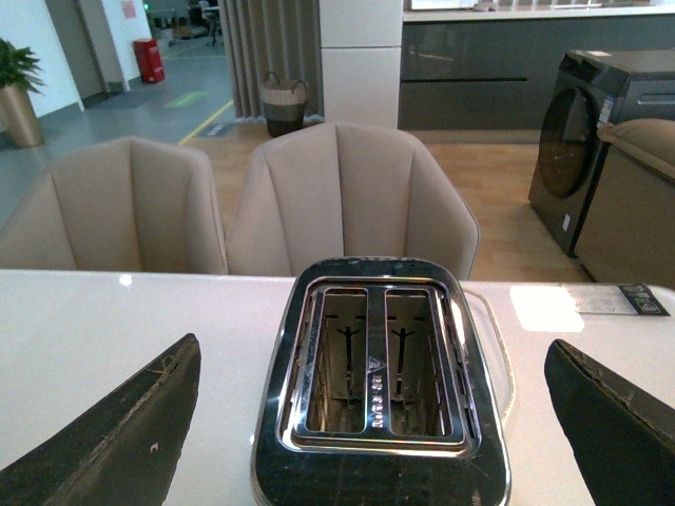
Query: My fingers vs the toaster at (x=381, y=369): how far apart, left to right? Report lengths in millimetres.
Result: From here, 22 mm to the right.
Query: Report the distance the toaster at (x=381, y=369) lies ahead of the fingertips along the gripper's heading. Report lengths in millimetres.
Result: 141 mm.
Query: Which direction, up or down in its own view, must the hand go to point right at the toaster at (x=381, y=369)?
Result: The gripper should go down.
